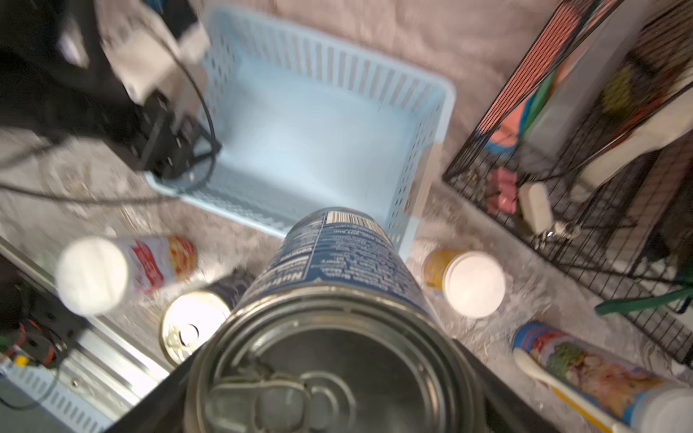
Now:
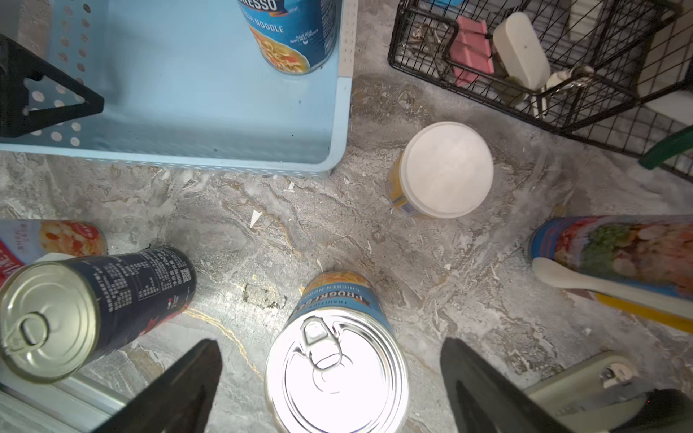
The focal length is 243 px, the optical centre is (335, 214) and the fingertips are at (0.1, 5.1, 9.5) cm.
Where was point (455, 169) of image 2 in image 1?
[481, 287]
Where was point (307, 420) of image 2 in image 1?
out of view
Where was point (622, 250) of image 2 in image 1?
[573, 366]
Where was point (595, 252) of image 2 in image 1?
[556, 360]
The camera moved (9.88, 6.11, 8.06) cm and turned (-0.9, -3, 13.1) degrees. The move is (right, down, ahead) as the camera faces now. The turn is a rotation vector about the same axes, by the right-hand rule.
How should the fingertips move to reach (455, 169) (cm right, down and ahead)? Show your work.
Match in image 1: (481, 287)
Lens distortion: small, but non-square pixels can throw off triangulation
Depth ~ 17.7 cm
Right of the camera ~ 8.8 cm
Down from the camera ~ -3.1 cm
Offset = (right, down, depth) - fingertips = (8.8, -3.1, 17.7) - (0.1, 5.1, 9.5) = (8.7, -8.2, 8.2) cm
Between the fingers? no
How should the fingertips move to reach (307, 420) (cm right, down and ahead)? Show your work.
Match in image 1: out of view, so can't triangulate
Depth ~ 14.1 cm
Right of the camera ~ -1.6 cm
Down from the camera ~ 11.2 cm
Offset = (right, down, depth) - fingertips = (-1.6, 11.2, 14.1) - (0.1, 5.1, 9.5) = (-1.7, 6.1, 4.6) cm
Between the fingers? no
